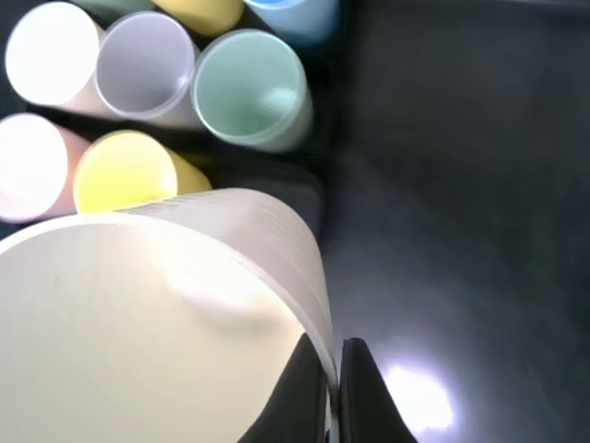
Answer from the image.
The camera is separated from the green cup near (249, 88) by 32.6 centimeters.
